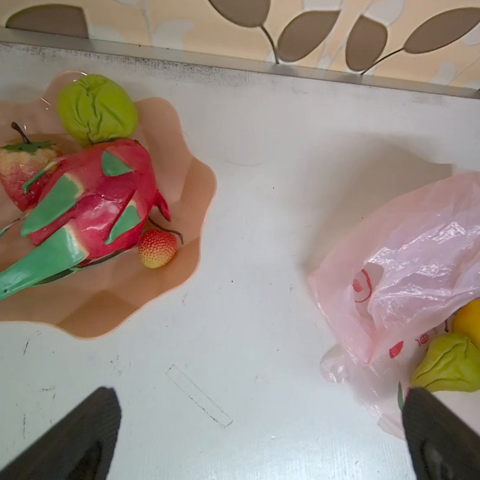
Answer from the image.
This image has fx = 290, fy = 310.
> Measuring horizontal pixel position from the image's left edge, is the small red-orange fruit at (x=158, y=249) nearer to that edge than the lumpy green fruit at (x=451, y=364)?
yes
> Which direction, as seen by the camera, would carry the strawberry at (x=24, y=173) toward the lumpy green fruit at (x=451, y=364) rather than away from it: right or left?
right
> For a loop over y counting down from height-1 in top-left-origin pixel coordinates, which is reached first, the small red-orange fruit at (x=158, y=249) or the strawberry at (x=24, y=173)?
the small red-orange fruit
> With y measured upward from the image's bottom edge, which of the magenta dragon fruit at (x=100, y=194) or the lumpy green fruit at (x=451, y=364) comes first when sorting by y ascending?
the lumpy green fruit
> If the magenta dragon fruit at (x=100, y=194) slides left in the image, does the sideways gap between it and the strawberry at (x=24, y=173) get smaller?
yes
